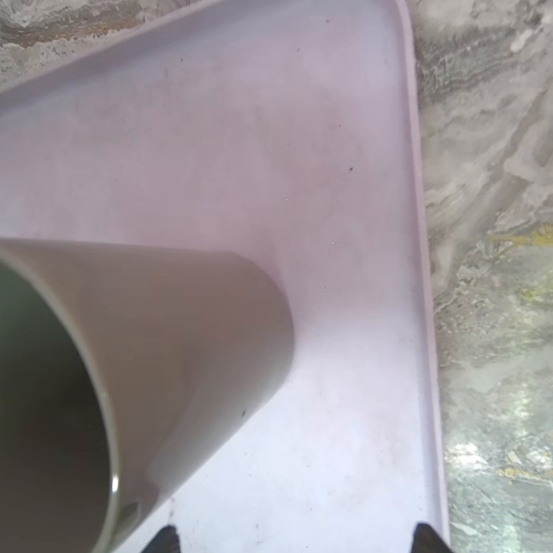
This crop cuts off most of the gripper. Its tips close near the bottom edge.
The approach depth from the fingertips to the tray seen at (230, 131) is about 13.3 centimetres.
Lining my fingers up with the tray takes a sideways move of 2.9 centimetres to the left.
The TCP, moving up or down in the tool frame to center on the tray, needs to go 8.6 centimetres up.
